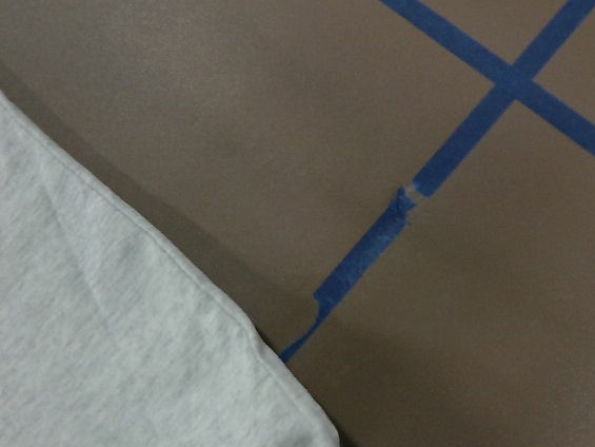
Prompt: Less than 300 mm between the lens and pixel (269, 193)?
Response: Yes

Prompt: Estimate the true distance between pixel (171, 239) and pixel (102, 326). Roughly is fine.
Response: About 45 mm

Prompt: what's the real distance pixel (569, 397) to pixel (269, 193)
Roughly is fine.
Response: About 137 mm

Prompt: how far away is pixel (102, 326) from the camera in this shot
Roughly is fine.
Response: About 199 mm

Prompt: Quick one: pixel (569, 397) or pixel (22, 146), which is farther out from the camera?
Response: Pixel (22, 146)

